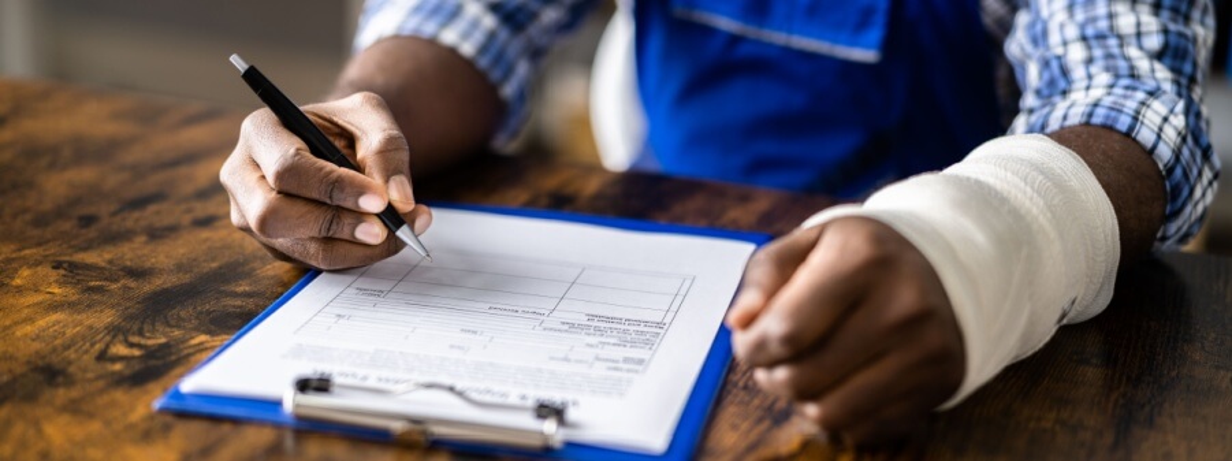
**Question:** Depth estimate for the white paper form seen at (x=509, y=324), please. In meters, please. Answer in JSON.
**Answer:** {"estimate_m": 0.788}

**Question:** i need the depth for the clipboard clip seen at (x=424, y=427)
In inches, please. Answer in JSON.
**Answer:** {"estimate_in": 27.0}

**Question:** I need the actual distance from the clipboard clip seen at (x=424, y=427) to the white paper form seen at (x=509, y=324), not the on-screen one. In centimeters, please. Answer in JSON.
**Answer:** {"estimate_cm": 11.0}

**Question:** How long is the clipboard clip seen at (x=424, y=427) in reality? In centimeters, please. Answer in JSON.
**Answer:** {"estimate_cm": 10.7}

